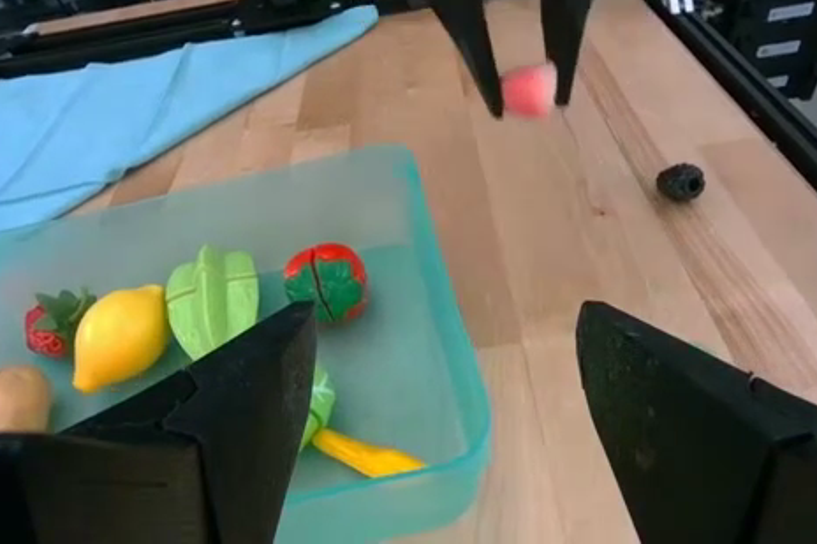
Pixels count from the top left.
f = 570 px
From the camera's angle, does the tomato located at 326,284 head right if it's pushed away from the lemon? yes
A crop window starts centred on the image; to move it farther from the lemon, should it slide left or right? right
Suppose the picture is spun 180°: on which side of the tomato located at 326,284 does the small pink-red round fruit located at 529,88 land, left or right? left
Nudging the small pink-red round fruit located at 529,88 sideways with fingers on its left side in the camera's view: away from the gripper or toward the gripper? away from the gripper
